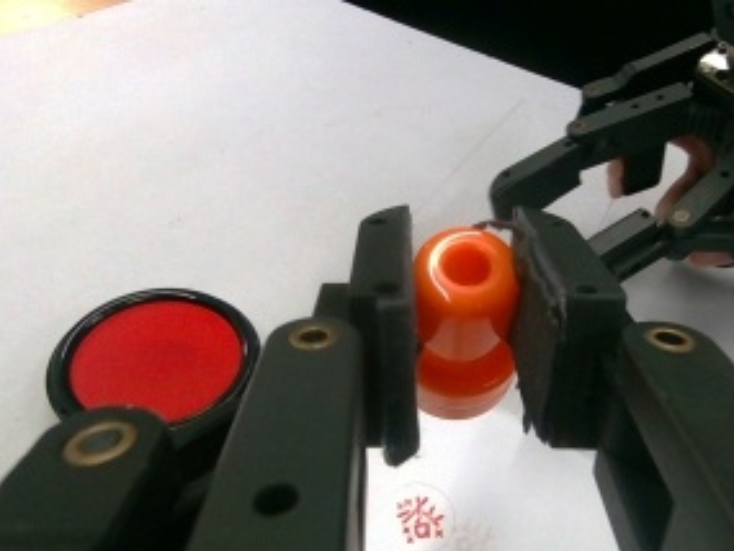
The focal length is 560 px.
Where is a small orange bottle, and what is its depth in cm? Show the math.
Location: (464, 279)
Opposite edges: (466, 227), (470, 415)
Apparent span = √((470 − 466)² + (415 − 227)²) = 188 px
Physical span ≈ 3.6 cm
Distance from the camera = focal length × physical span ÷ apparent span = 560 × 3.6 ÷ 188 = 10.7 cm
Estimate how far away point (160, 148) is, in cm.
29.9
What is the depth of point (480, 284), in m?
0.100
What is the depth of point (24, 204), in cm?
25.0
